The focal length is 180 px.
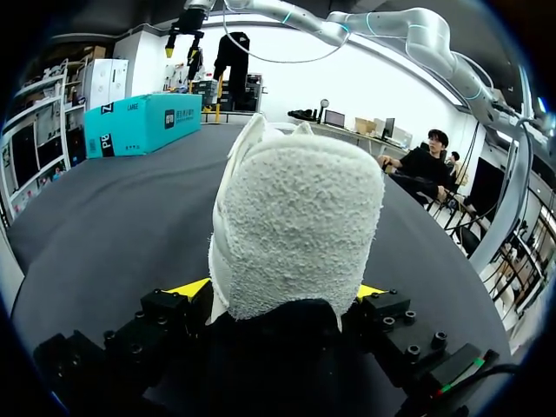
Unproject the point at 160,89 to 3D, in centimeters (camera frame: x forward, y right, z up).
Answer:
(237.7, -221.0, 234.1)

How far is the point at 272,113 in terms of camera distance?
2.739m

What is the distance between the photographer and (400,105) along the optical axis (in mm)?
2558

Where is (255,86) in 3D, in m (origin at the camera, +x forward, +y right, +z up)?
(2.211, -0.300, 1.846)

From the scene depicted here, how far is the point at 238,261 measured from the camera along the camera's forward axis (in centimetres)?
6.5

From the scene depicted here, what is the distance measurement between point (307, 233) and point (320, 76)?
3.344 metres

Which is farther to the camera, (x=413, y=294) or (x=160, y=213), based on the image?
(x=160, y=213)

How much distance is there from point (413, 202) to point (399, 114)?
3681 mm

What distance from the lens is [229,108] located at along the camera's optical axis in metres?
2.372

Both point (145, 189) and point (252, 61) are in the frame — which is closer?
point (145, 189)

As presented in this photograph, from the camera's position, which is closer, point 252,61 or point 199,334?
point 199,334

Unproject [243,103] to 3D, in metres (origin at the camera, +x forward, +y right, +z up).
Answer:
(2.341, -0.483, 1.611)

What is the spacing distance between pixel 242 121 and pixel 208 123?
234.6 cm

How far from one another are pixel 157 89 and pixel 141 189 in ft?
12.341

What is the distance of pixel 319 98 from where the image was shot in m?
2.594

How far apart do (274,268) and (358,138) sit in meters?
3.248

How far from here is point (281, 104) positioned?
2658mm

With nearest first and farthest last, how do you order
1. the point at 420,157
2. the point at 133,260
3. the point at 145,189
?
the point at 133,260, the point at 145,189, the point at 420,157

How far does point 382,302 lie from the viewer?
0.066 m

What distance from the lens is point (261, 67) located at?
90.21 inches

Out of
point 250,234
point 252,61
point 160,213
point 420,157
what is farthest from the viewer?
point 252,61

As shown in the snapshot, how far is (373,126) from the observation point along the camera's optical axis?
2584 mm

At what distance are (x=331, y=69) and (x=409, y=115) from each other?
189.9 cm
